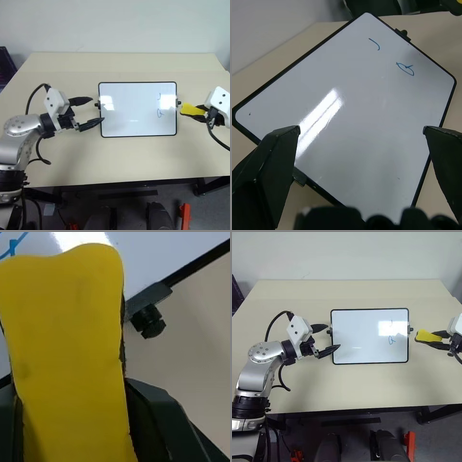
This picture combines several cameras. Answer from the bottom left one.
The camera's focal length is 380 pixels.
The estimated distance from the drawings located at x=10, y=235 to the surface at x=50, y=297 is 0.112 meters.
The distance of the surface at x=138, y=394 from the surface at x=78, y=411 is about 0.014 meters.
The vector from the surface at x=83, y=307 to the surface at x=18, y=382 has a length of 0.024 meters.
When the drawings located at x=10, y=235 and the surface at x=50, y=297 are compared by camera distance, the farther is the drawings located at x=10, y=235.
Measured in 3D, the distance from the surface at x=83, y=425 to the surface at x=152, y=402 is 0.016 meters.
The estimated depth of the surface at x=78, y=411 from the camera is 0.085 meters.
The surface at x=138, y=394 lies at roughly 0.090 meters from the camera.
